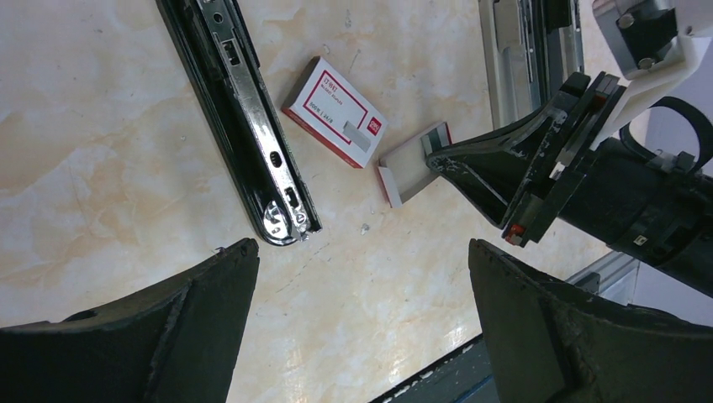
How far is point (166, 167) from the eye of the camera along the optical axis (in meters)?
0.188

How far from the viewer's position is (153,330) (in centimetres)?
7.5

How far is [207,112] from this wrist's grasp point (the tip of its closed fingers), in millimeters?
113

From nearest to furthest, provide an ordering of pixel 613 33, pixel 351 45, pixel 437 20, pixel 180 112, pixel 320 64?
pixel 613 33, pixel 180 112, pixel 320 64, pixel 351 45, pixel 437 20

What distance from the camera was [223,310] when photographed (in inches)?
4.43

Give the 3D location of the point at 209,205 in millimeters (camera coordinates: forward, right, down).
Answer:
(205, -86, 2)

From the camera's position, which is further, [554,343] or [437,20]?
[437,20]

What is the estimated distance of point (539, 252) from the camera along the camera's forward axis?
45.8cm

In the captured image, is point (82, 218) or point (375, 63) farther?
point (375, 63)

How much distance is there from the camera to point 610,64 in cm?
47.0

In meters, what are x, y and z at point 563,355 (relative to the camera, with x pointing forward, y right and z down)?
(0.079, 0.044, 0.034)

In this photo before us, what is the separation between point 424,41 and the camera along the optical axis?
275 millimetres

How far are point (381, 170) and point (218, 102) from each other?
0.126m

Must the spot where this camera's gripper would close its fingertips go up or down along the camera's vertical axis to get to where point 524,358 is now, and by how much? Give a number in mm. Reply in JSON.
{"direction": "down", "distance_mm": 24}

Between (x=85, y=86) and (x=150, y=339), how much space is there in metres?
0.144

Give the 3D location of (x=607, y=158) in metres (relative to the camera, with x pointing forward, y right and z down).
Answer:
(0.197, 0.134, -0.024)

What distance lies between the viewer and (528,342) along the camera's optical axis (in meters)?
0.096

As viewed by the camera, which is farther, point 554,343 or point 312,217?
point 312,217

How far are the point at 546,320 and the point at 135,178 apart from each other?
0.619ft

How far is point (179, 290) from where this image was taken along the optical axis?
0.091m

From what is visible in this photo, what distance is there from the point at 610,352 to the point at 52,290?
219 mm

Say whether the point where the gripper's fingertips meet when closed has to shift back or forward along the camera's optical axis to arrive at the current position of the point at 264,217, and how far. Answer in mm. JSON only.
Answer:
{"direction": "forward", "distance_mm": 65}

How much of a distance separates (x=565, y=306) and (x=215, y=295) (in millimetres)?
93

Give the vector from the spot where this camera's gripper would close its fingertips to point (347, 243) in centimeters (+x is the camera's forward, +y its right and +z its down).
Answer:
(12.1, -1.1, 1.2)

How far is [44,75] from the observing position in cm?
15.3

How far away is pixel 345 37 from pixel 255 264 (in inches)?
6.40

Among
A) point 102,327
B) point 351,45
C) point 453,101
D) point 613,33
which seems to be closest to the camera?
point 102,327
